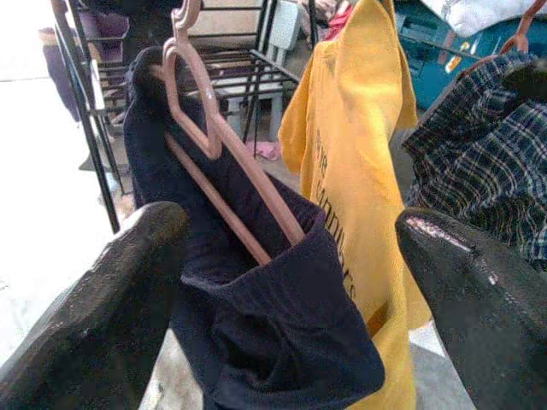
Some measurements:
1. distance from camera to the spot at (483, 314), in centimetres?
6.7 cm
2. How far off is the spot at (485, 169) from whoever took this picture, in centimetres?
36.5 cm
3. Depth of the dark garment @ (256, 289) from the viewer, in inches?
6.5 in
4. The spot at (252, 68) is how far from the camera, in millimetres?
1202 mm
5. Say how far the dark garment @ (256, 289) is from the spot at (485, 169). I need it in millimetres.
313 mm
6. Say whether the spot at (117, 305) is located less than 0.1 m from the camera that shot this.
Yes
